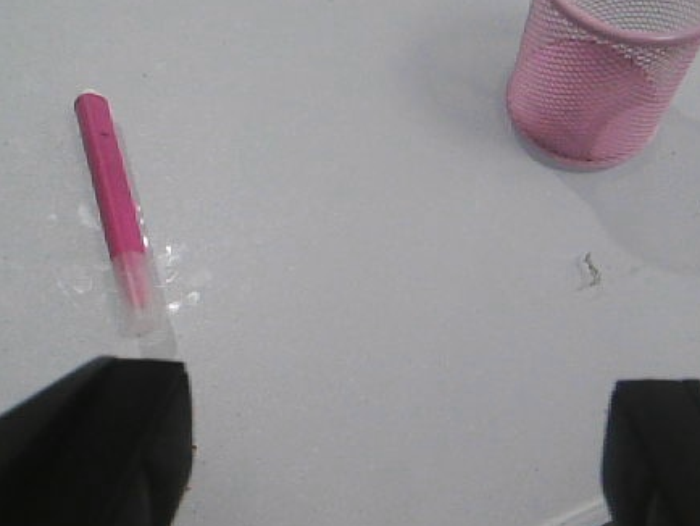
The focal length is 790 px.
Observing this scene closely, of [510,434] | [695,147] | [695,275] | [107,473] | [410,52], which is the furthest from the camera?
[410,52]

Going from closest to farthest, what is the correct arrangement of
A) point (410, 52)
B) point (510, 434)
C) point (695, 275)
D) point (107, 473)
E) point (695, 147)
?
1. point (107, 473)
2. point (510, 434)
3. point (695, 275)
4. point (695, 147)
5. point (410, 52)

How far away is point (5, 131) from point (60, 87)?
0.035 m

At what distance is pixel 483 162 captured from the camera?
39.3 cm

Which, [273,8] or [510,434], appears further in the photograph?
[273,8]

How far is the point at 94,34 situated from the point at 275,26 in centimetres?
9.5

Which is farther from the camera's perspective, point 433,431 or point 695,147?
point 695,147

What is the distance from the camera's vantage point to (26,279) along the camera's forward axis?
1.224ft

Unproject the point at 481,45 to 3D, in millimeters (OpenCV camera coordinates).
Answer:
(71, -118, 424)

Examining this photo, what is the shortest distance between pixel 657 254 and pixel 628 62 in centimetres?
10.0

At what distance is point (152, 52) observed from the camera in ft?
1.402

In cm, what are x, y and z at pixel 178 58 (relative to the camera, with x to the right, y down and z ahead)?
(-9.0, -10.8, 42.6)

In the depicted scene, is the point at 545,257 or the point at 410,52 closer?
the point at 545,257

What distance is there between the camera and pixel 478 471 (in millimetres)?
330

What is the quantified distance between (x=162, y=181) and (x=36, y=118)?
0.246 ft

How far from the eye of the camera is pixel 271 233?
0.380 metres

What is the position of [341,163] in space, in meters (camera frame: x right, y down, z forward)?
(-0.004, -0.050, 0.395)

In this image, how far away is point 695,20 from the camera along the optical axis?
335 mm

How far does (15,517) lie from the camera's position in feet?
0.269

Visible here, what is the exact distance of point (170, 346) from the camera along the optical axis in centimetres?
35.7

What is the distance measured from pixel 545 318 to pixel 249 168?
0.530 ft

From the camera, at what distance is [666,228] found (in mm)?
375

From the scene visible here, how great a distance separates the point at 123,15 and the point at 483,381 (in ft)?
0.904
